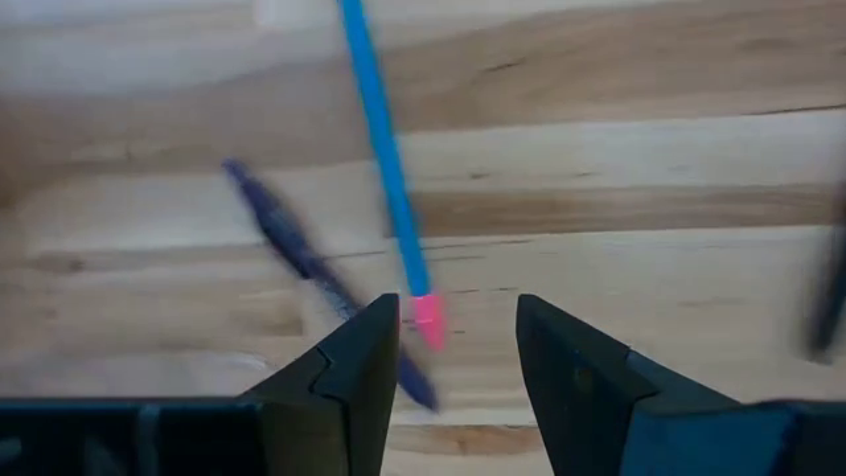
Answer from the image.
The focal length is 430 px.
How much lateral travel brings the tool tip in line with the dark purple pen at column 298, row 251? 68 millimeters left
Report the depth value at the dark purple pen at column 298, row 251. about 192 millimeters
